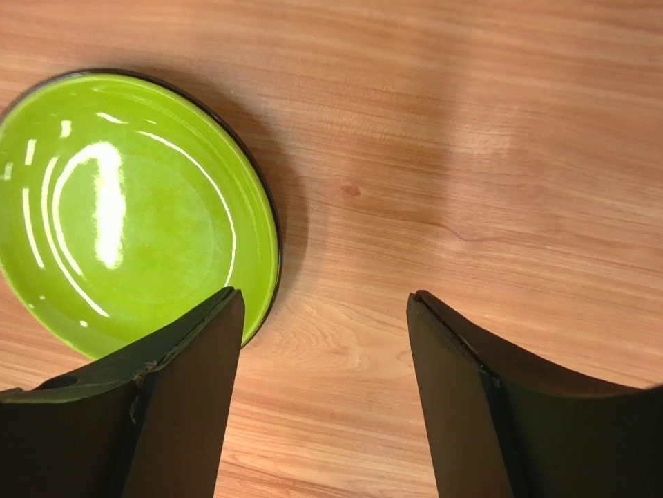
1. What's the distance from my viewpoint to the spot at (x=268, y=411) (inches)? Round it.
11 in
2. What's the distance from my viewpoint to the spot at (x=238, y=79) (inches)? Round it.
8 in
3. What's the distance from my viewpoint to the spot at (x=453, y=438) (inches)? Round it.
4 in
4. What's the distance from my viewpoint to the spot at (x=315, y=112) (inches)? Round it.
8 in
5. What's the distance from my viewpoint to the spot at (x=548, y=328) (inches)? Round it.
9 in
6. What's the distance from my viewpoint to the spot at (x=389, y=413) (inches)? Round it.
10 in
